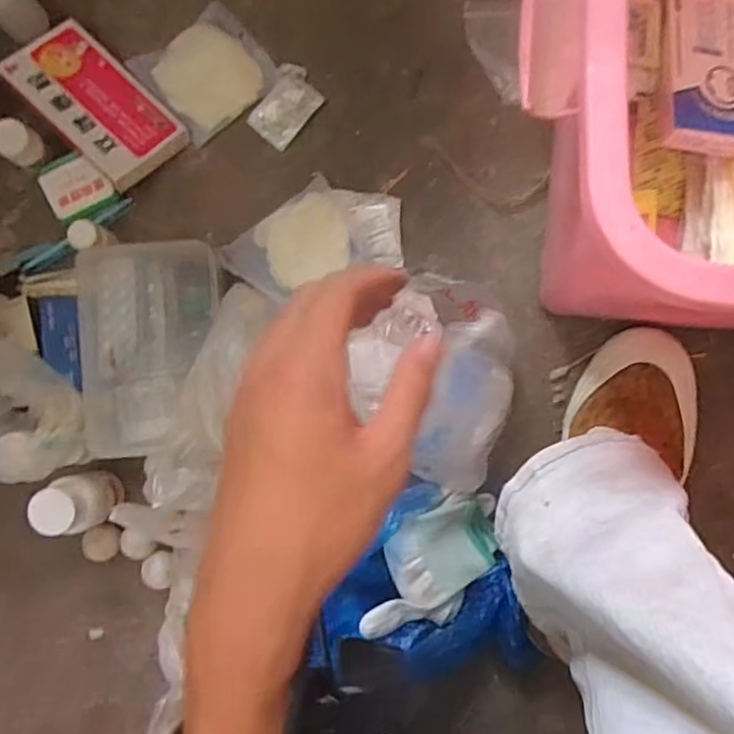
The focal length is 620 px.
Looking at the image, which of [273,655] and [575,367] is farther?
[575,367]

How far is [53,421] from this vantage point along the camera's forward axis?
500 mm

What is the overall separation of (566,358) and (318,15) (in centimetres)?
38.2

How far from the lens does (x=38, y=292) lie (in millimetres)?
541

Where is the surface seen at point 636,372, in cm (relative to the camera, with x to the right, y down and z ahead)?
(21.9, 0.5, 49.6)

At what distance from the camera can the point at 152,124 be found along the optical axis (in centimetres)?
54.3

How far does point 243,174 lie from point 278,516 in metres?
0.411

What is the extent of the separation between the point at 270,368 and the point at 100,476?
33.9 cm

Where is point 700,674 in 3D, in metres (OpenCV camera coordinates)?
(0.127, 0.117, 0.230)

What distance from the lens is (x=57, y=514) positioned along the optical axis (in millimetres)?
480

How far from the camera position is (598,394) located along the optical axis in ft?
1.643

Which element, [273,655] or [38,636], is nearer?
[273,655]

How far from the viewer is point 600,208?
0.282 meters

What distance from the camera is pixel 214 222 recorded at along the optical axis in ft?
1.847

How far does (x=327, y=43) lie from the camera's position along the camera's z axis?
569 millimetres

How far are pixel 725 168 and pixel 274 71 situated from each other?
38.7cm

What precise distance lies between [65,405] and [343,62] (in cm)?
38.2

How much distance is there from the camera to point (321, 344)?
25.3cm

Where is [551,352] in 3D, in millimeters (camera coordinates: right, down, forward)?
(163, -13, 545)

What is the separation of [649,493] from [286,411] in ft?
0.772
